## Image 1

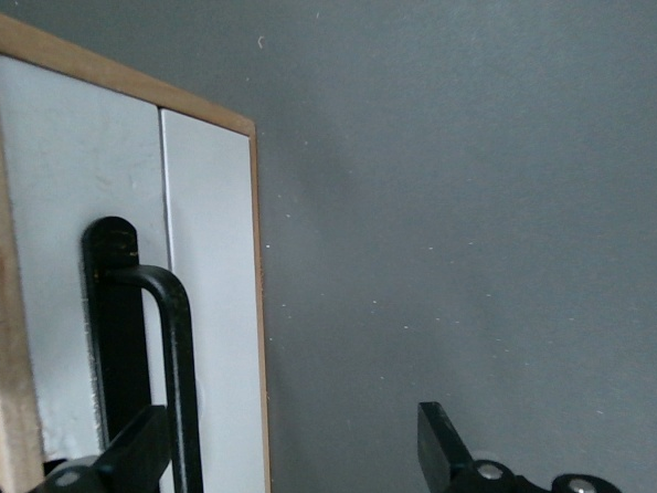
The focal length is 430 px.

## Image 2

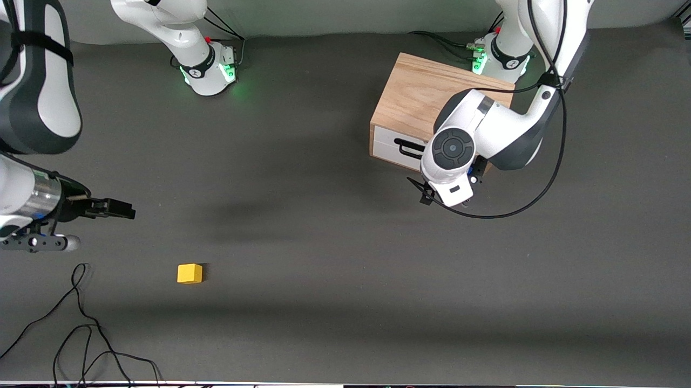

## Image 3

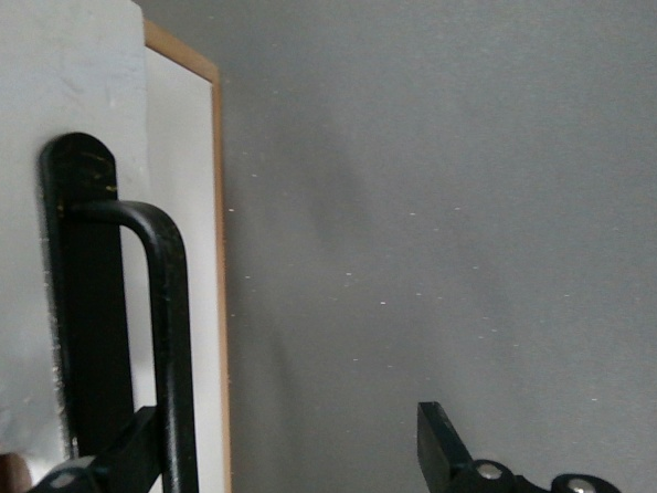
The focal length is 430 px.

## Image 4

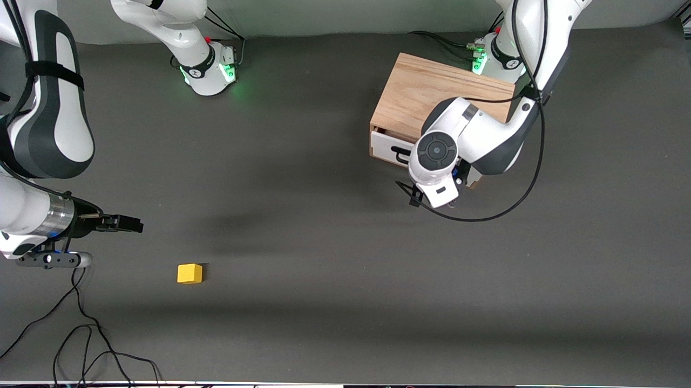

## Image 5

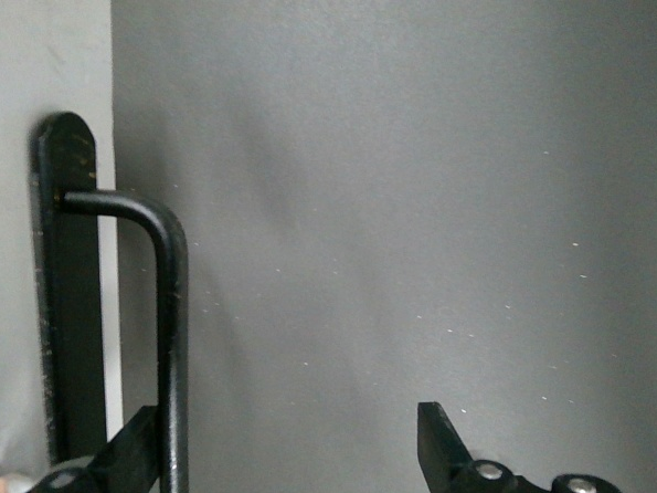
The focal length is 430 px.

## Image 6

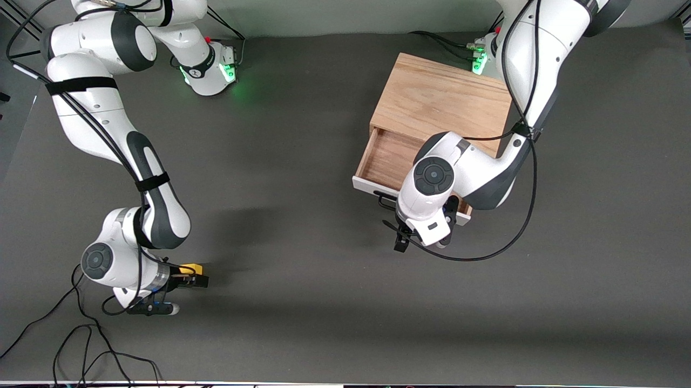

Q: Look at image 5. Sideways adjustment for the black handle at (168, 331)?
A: Left: 3.6 cm.
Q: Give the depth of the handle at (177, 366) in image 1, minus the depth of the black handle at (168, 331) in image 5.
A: 4.5 cm.
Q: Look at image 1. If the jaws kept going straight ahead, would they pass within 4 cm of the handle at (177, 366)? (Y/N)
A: N.
